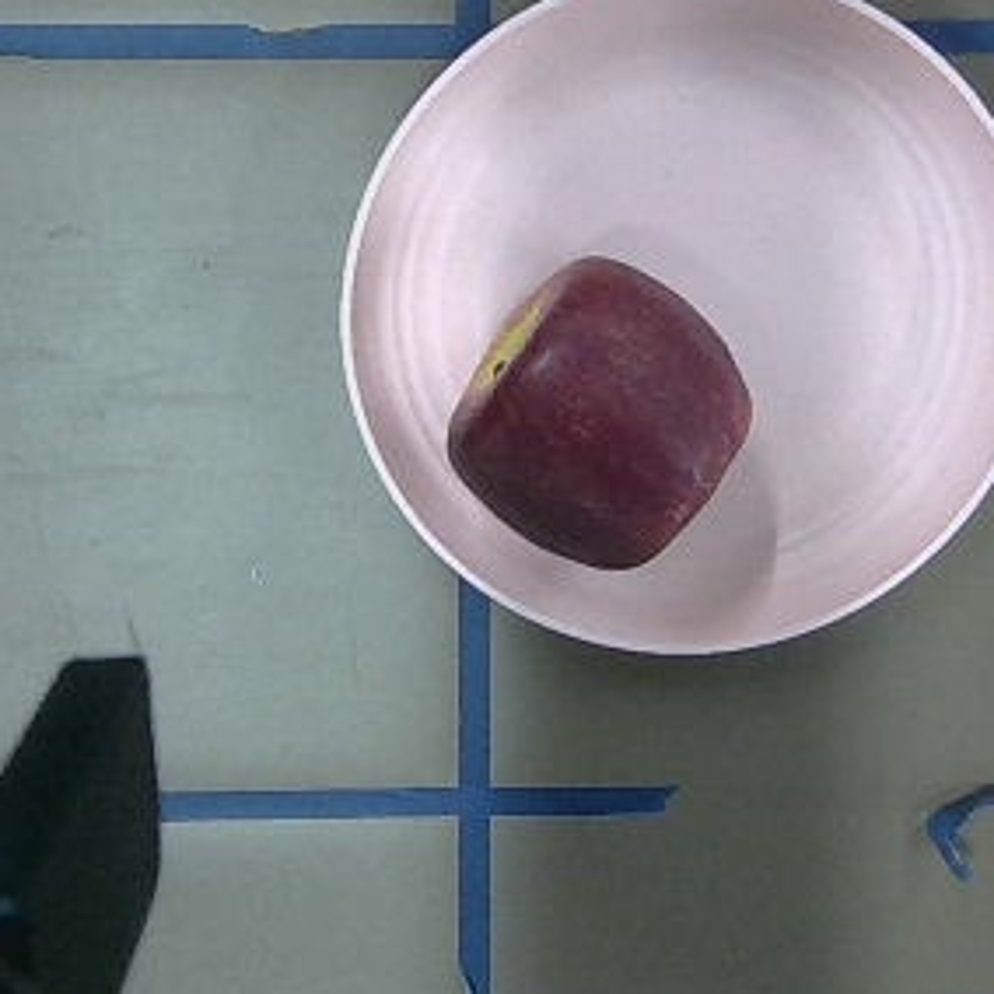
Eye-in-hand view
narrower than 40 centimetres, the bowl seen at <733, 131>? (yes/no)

yes

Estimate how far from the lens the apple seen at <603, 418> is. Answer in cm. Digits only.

40.7

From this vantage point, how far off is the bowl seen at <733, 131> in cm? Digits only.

46.8

